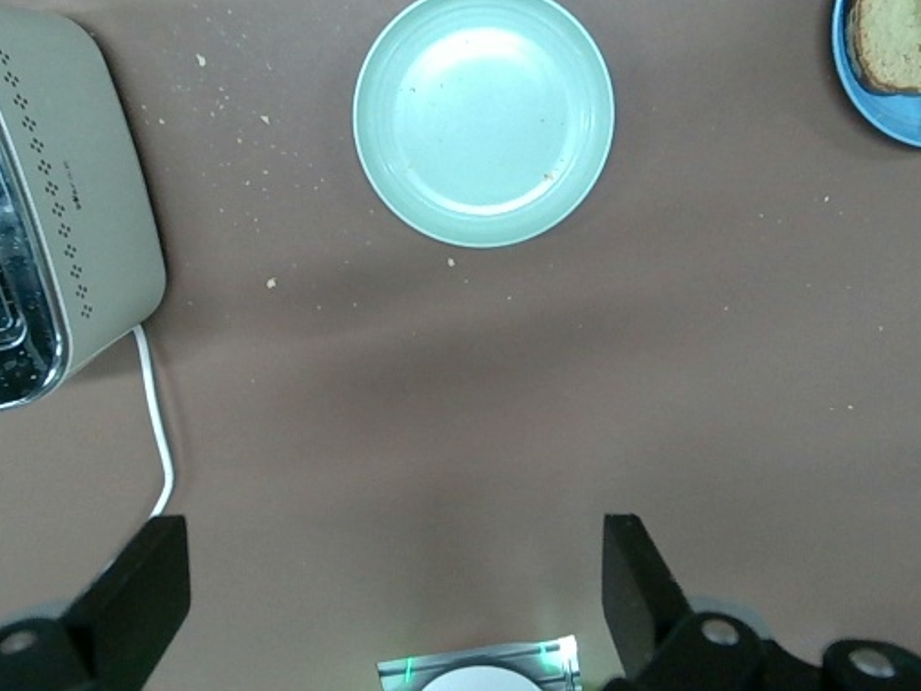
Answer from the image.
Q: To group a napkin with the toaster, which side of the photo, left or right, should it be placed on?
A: Left
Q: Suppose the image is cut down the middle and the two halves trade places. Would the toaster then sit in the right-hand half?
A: Yes
